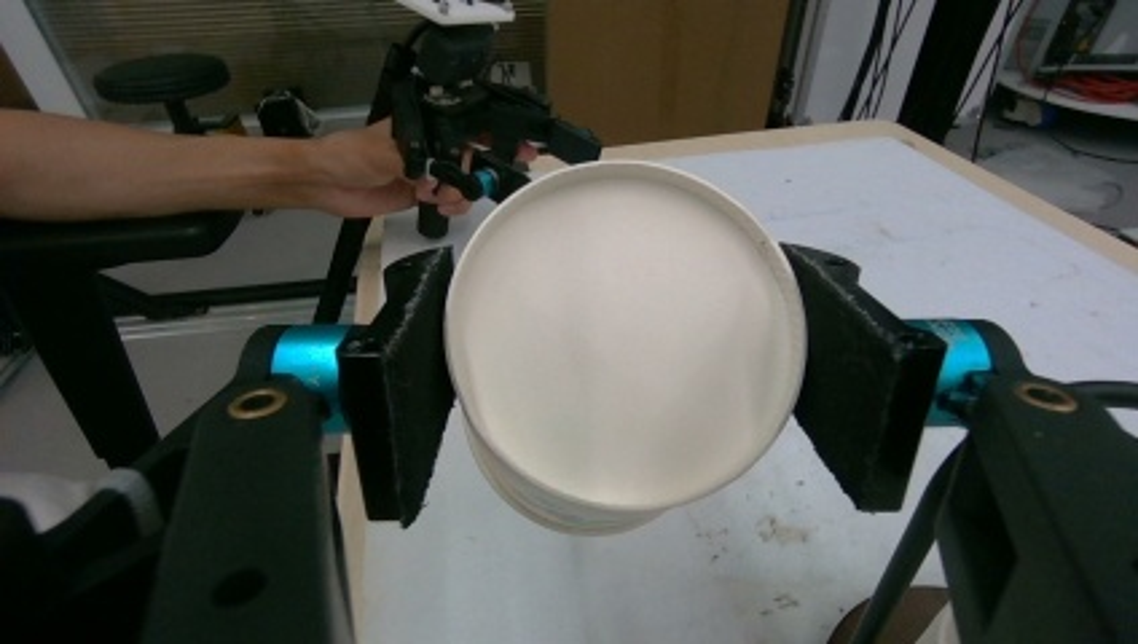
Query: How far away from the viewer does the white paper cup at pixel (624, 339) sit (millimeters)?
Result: Looks like 93 mm.
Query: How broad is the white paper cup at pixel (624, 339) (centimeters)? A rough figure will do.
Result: Probably around 6 cm.
